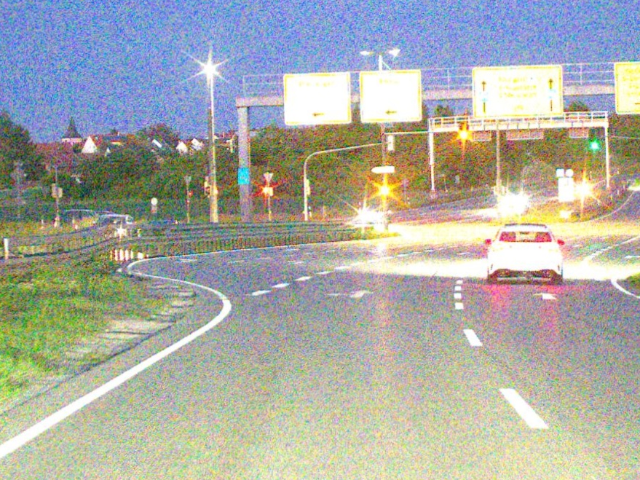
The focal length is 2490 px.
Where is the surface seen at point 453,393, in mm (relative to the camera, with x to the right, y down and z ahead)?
(1118, 1283, 20945)

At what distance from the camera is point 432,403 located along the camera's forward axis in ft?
64.6

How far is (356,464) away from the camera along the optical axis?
49.4 feet

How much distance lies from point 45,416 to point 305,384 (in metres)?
3.95

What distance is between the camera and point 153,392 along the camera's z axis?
2130cm

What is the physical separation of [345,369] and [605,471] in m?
9.94

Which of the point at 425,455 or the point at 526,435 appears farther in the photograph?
the point at 526,435

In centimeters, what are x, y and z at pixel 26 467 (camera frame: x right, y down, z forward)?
(-175, 135, 1493)

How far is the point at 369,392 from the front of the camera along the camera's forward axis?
21082mm

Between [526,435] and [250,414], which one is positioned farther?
[250,414]

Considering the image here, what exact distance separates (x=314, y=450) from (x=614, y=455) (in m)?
1.91

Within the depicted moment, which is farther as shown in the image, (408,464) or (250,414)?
(250,414)

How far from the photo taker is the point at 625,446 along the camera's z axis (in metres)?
16.2

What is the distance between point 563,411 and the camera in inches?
753

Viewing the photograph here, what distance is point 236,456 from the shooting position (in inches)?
611

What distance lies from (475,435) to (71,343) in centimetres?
1192

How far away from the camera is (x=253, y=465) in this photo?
15000mm

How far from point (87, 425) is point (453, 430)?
267cm

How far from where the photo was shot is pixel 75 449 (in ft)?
52.6

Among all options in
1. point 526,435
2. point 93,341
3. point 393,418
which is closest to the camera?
point 526,435

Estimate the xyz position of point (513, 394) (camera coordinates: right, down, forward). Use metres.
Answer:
(1.60, 1.27, 20.54)

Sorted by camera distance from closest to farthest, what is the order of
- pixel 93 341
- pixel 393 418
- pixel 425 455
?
pixel 425 455
pixel 393 418
pixel 93 341

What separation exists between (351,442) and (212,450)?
0.98m
